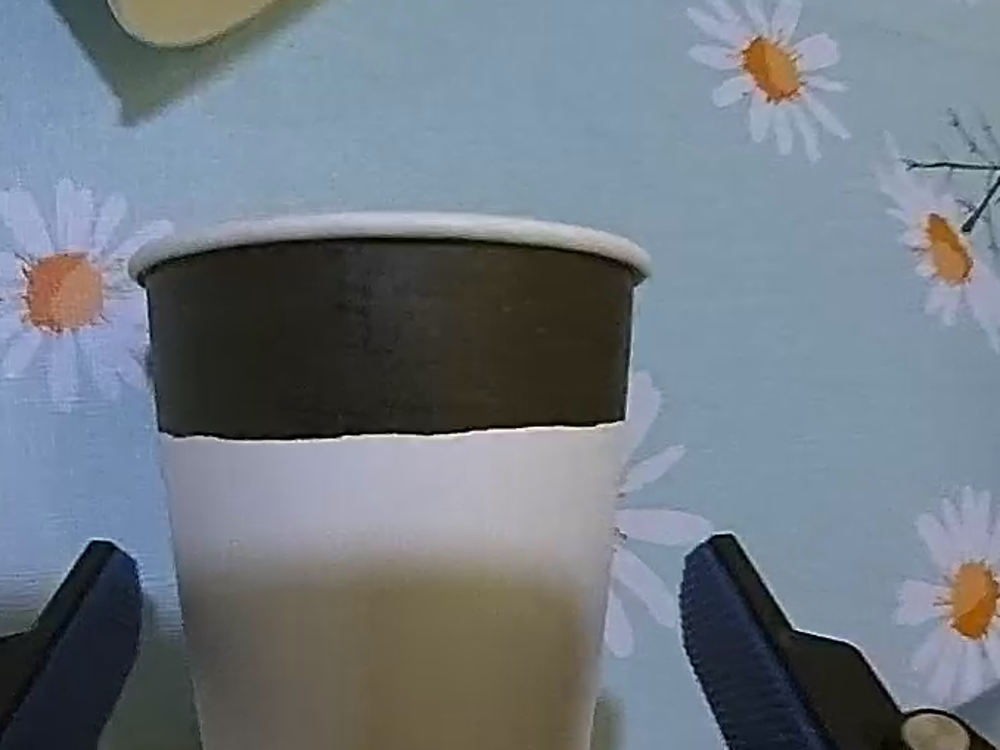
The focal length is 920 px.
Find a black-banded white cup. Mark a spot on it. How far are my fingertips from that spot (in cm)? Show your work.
Where the fingertips would meet: pixel (418, 558), depth ≈ 13.1 cm
Black-banded white cup: pixel (387, 402), depth ≈ 9.8 cm
Forward = object depth - fingertip depth = 9.8 - 13.1 = -3.3 cm
Right of the fingertips ≈ -0.3 cm
Down from the fingertips ≈ -2.6 cm
Total distance = sqrt(forward^2 + right^2 + down^2) = sqrt((-3.3)^2 + (-0.3)^2 + (-2.6)^2) = 4.2 cm
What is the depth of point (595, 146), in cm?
19.8
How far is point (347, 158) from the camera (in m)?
0.178
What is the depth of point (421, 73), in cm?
18.8
